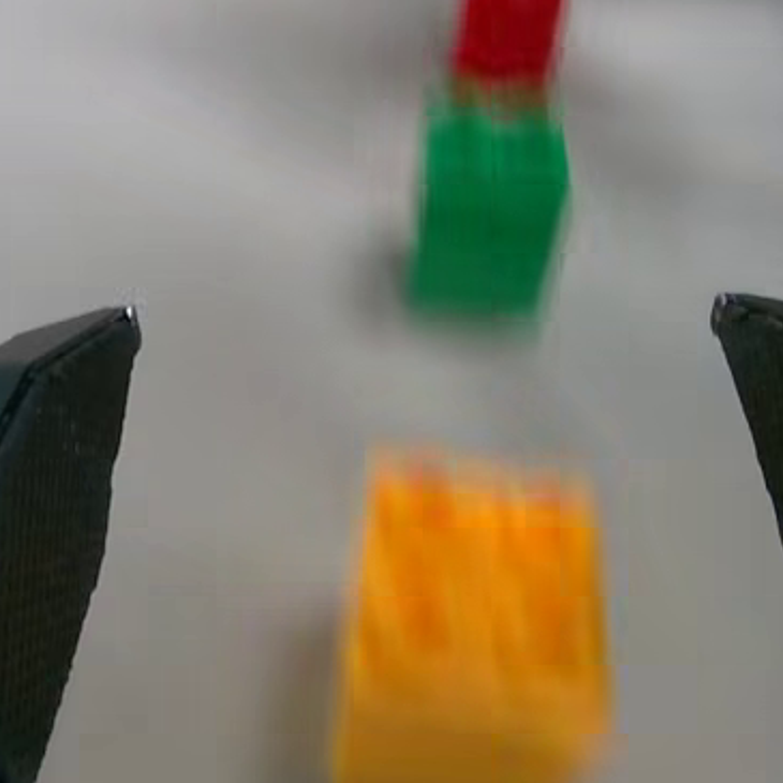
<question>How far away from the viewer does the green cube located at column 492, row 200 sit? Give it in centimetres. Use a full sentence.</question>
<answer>Relative to the camera, the green cube located at column 492, row 200 sits at a depth of 17.4 centimetres.</answer>
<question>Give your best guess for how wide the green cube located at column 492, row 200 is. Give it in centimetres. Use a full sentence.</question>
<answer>Side to side, the width of the green cube located at column 492, row 200 is about 3.0 centimetres.</answer>
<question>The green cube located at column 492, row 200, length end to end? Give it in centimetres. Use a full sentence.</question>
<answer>Based on the photo, the length of the green cube located at column 492, row 200 is estimated at 4.6 centimetres.</answer>
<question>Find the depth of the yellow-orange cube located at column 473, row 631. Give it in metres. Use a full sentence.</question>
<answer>The yellow-orange cube located at column 473, row 631 is at a depth of 0.106 metres.</answer>
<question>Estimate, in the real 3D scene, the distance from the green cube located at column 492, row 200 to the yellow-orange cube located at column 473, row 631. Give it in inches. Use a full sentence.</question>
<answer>Measured in 3D, the distance from the green cube located at column 492, row 200 to the yellow-orange cube located at column 473, row 631 is 3.6 inches.</answer>
